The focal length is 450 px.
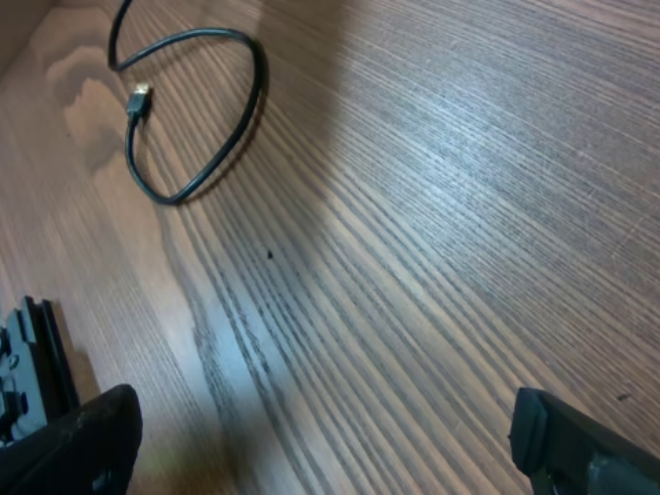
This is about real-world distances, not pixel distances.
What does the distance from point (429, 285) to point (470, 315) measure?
23 mm

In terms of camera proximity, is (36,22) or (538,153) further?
(36,22)

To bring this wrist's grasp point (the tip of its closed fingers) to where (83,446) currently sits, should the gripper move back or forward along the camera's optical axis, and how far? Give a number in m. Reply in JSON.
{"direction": "back", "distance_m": 0.022}

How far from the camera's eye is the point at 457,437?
174 millimetres

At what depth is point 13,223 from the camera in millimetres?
423

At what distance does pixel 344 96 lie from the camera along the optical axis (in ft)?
0.852

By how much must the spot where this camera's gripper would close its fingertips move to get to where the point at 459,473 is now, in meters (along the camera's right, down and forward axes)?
(0.050, 0.052, 0.075)

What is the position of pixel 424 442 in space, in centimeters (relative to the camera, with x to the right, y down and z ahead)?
(3.8, 7.9, 18.0)

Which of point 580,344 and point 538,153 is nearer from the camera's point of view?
point 580,344

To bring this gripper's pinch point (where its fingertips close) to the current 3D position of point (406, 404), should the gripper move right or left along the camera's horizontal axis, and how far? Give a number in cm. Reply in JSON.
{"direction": "right", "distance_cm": 3.2}

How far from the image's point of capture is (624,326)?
15.8 centimetres

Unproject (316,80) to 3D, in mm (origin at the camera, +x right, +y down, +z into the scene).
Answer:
(-8, -103, 275)

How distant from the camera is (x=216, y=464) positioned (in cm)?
22.6

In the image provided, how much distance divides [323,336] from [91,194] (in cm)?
26.0

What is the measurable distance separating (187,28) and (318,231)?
0.816ft

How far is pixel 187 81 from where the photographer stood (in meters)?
0.346

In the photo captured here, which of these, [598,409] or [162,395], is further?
[162,395]

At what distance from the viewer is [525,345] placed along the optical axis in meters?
0.172

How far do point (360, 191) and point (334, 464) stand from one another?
13.1 cm

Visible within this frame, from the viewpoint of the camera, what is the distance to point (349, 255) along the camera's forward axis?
22.4 centimetres

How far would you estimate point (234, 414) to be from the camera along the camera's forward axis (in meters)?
0.230

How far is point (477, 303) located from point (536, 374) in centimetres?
3.5

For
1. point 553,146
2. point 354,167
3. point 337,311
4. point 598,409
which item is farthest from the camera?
point 354,167

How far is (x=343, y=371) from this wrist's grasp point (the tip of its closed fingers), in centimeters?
11.5

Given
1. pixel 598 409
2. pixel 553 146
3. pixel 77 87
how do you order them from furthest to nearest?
pixel 77 87
pixel 553 146
pixel 598 409

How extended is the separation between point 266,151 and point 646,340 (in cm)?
21.6

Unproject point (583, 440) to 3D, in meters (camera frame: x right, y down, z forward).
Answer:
(0.041, 0.031, 0.072)
